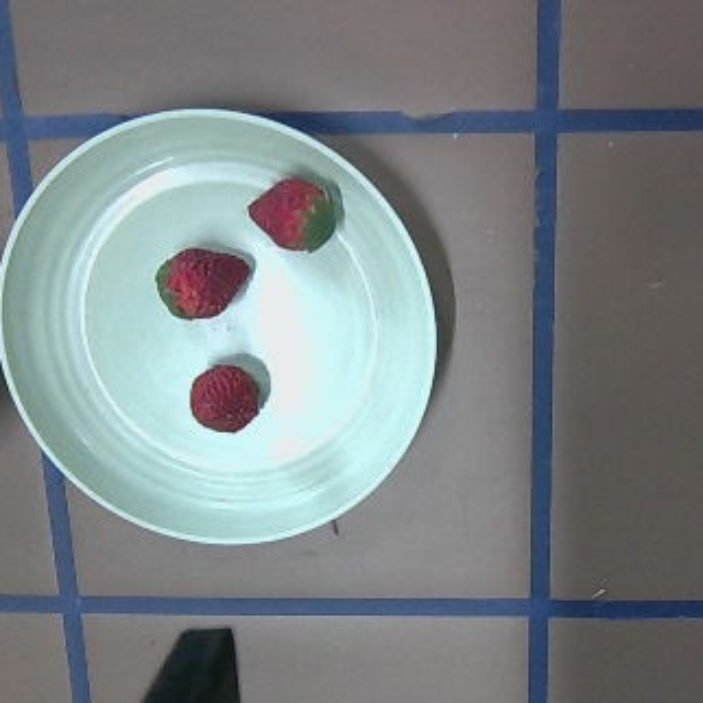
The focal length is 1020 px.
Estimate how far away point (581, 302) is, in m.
0.465
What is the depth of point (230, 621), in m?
0.516
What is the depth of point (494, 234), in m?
0.458
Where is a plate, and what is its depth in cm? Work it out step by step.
Location: (332, 326)
Endpoints: (216, 110), (216, 542)
Apparent span = 542 - 110 = 432 px
True span ≈ 19.4 cm
Distance = focal length × true span / apparent span = 1020 × 19.4 / 432 = 45.8 cm
